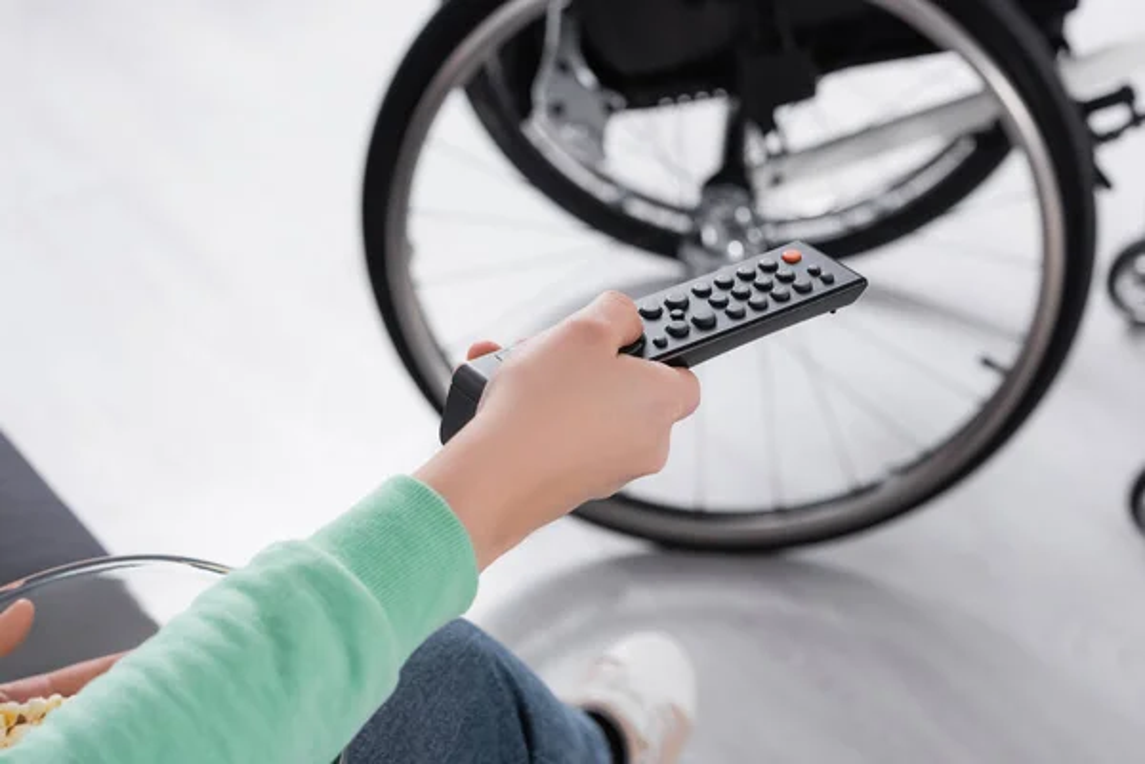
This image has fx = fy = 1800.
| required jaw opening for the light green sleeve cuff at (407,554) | 0.07 meters |
